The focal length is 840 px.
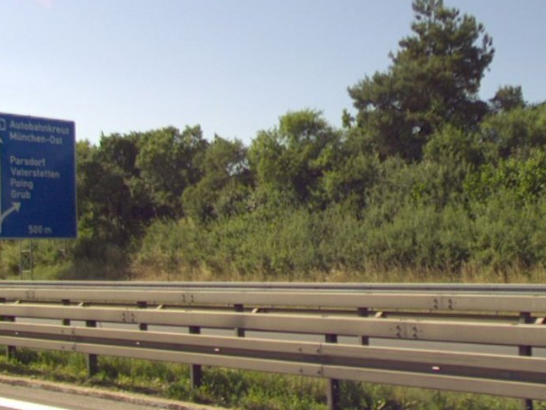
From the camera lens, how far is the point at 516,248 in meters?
25.4

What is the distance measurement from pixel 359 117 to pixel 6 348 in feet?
78.2

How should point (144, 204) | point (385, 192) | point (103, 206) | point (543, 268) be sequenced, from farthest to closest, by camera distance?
point (103, 206) > point (144, 204) > point (385, 192) > point (543, 268)

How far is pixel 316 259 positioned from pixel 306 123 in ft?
23.0

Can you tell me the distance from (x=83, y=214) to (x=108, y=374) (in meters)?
36.6

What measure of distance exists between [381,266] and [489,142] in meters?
7.05

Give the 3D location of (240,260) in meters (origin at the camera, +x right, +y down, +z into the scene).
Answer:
(-1.31, 2.19, 33.80)

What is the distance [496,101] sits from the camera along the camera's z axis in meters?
34.7

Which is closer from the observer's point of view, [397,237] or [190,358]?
[190,358]

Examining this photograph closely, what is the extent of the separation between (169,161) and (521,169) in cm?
1998

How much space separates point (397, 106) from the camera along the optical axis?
1396 inches

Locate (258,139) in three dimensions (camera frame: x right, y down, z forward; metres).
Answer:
(-0.59, -2.66, 35.86)

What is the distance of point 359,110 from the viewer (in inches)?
1367

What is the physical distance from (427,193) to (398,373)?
2394 centimetres

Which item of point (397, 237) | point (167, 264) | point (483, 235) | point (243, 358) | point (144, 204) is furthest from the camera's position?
point (144, 204)

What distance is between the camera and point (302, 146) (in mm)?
35771

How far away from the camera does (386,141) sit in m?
34.8

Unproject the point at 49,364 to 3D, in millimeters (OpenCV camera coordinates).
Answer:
(-3065, 2131, 11541)

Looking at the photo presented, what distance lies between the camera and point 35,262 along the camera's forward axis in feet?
147

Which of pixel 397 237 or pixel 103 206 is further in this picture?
pixel 103 206

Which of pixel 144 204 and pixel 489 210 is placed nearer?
pixel 489 210

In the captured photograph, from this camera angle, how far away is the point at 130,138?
158 feet

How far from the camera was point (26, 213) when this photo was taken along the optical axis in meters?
42.2
